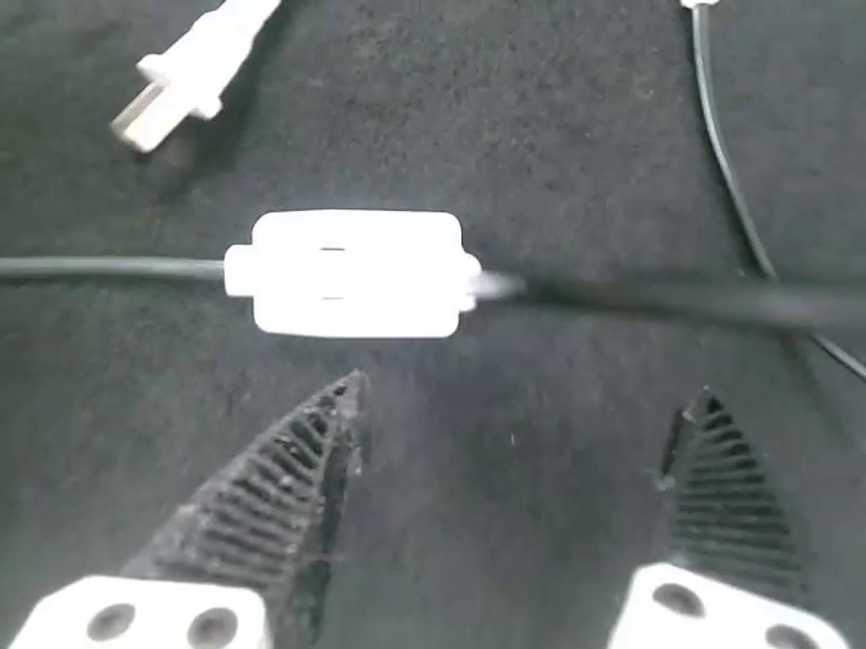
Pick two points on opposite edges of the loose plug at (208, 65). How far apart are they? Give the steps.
Real size ≈ 4.5 cm
Edge pixels: (114, 133), (265, 25)
Size in the image = √((265 − 114)² + (133 − 25)²) = 186 px
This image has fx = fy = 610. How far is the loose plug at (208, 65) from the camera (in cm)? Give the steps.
Depth = focal length × real size ÷ size in the image = 610 × 4.5 ÷ 186 = 14.8 cm
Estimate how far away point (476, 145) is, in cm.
16.4
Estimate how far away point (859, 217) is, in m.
0.180
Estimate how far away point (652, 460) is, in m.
0.181
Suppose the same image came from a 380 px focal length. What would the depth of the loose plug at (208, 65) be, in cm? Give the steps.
Depth = focal length × real size ÷ size in the image = 380 × 4.5 ÷ 186 = 9.2 cm
